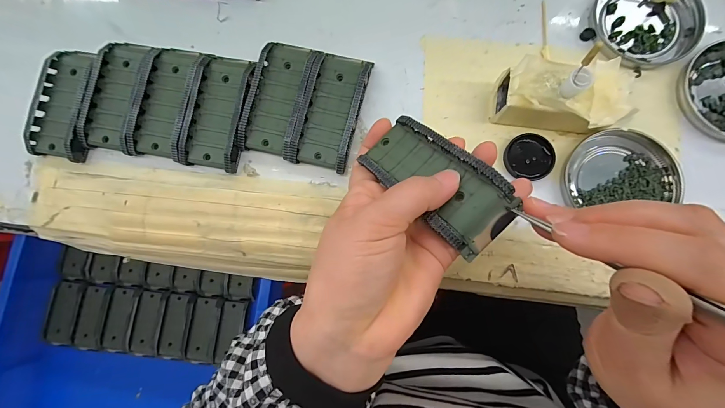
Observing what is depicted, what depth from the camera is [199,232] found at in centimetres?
23.9

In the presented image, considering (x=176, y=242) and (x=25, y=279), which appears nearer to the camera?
(x=176, y=242)

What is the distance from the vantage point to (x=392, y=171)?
0.191m

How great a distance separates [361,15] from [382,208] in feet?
0.672

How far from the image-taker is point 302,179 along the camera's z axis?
24.7 centimetres

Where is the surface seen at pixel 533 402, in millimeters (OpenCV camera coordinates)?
(131, 152, 234)

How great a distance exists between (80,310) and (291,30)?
1.704ft

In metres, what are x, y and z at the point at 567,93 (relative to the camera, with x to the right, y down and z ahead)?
(0.138, -0.075, 0.206)

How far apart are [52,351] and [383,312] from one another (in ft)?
1.928

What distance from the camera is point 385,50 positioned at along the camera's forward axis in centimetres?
25.7

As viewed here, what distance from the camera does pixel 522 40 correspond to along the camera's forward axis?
0.252m

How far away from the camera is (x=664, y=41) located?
0.793 feet

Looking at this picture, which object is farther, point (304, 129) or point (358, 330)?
point (304, 129)

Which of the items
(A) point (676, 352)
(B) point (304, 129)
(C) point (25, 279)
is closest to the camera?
(A) point (676, 352)

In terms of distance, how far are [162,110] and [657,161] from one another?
389 mm

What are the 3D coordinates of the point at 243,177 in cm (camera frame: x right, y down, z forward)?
(-9.7, -2.1, 24.9)

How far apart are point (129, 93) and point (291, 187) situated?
154mm

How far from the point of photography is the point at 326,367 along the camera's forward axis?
15.1cm

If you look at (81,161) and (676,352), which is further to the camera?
(81,161)

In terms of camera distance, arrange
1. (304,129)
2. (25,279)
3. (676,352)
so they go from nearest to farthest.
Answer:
(676,352), (304,129), (25,279)

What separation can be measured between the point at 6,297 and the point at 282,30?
530 mm

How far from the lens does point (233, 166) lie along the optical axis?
0.805 ft

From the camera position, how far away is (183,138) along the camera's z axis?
0.242m
